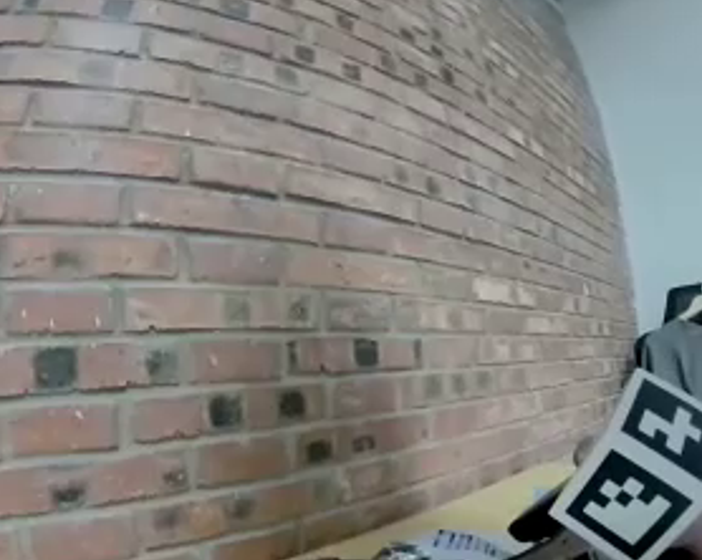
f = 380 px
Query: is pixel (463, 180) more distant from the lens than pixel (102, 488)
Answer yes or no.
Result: yes
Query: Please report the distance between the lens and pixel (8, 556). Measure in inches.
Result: 8.7
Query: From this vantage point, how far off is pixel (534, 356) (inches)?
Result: 30.6
